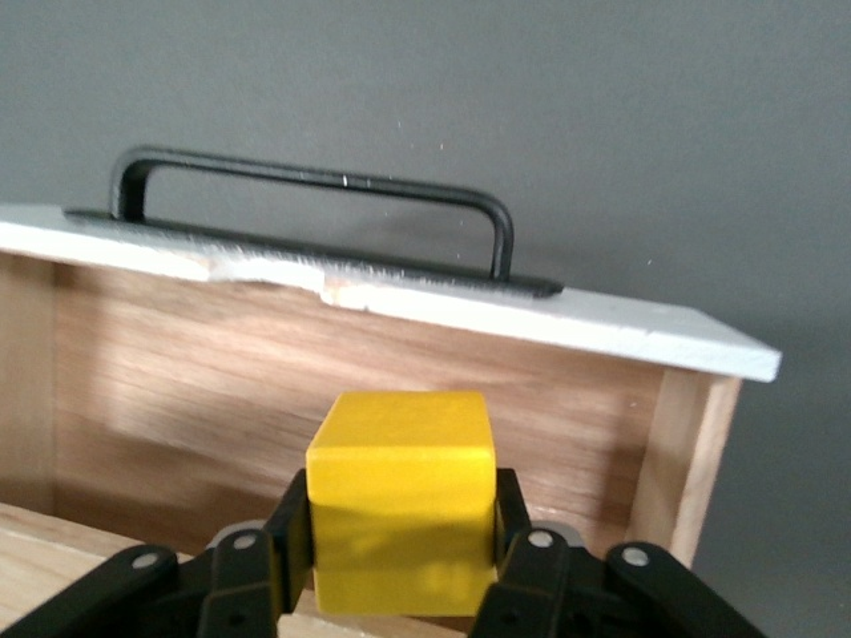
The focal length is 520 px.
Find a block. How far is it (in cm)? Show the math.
Pixel: (400, 461)
Edges: (310, 503), (493, 503)
Apparent size = 493 - 310 = 183 px
Actual size ~ 4.8 cm
Depth = focal length * actual size / apparent size = 520 * 4.8 / 183 = 13.6 cm
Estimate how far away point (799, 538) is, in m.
0.343
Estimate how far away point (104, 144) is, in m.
0.362
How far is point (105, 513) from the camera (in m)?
0.273
